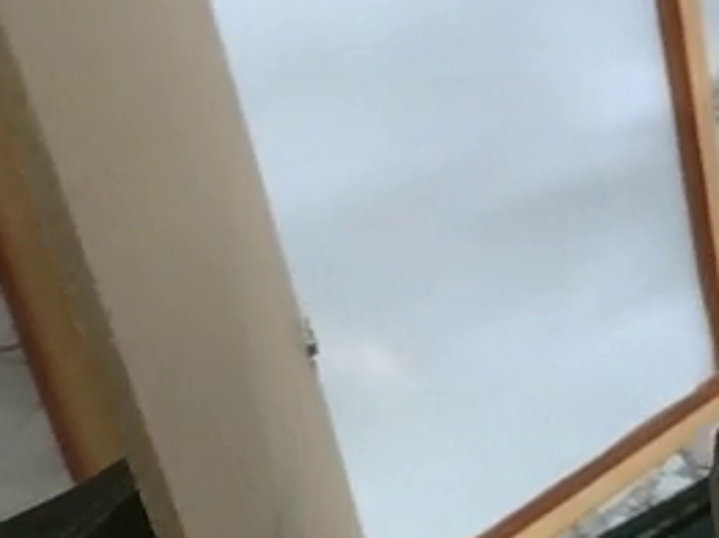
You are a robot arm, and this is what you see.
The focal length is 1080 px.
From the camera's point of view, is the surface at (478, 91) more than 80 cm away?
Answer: no
